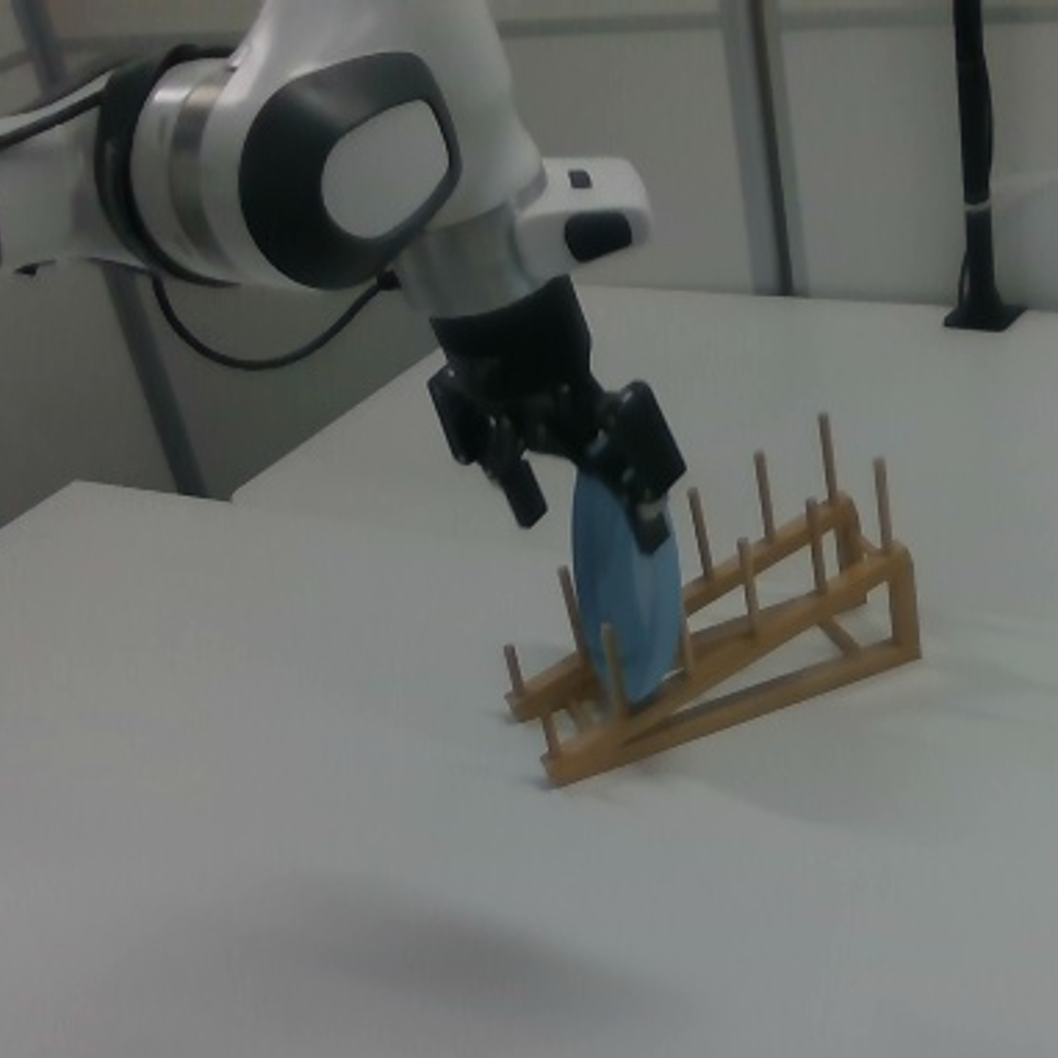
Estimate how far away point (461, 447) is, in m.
0.950
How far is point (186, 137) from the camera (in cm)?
70.3
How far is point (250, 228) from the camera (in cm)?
69.7
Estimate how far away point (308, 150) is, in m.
0.688
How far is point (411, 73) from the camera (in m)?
0.724
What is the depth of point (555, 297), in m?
0.839
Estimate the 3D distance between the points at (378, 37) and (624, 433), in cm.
22.6
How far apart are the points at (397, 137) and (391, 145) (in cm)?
0.4
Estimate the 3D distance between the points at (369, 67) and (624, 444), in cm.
22.8
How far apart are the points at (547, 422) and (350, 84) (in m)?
0.221
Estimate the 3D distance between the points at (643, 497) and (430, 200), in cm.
20.5
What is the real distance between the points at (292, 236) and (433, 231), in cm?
10.1
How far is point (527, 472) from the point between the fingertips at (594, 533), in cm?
5.4
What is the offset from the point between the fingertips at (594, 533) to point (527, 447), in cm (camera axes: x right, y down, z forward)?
-3.3, -4.4, -4.1
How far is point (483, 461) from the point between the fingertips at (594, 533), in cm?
7.4
